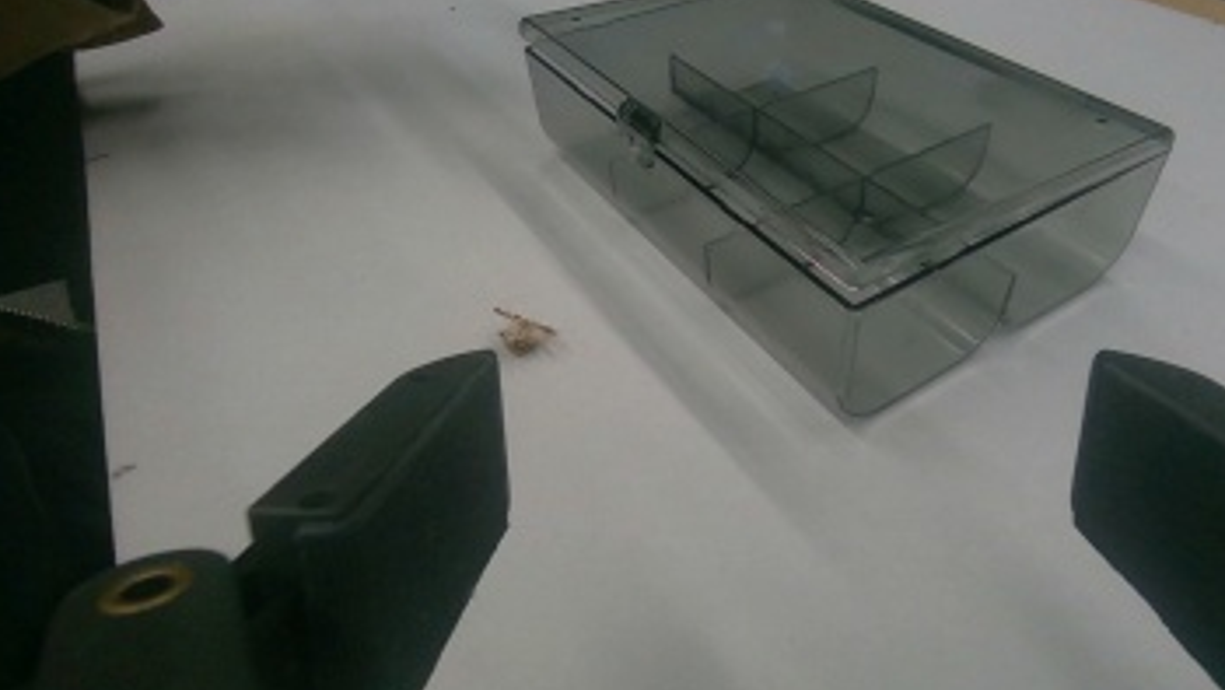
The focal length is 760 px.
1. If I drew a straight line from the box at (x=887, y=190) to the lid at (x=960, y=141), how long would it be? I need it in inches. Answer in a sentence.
The segment joining the box at (x=887, y=190) and the lid at (x=960, y=141) has a length of 1.8 in.
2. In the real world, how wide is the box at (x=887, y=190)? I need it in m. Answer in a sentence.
The box at (x=887, y=190) has a width of 0.197 m.
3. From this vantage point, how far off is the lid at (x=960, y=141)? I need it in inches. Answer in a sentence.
From where the picture was taken, the lid at (x=960, y=141) is about 10.2 in away.
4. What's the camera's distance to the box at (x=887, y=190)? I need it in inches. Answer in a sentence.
The distance between the lens and the box at (x=887, y=190) is 9.3 in.
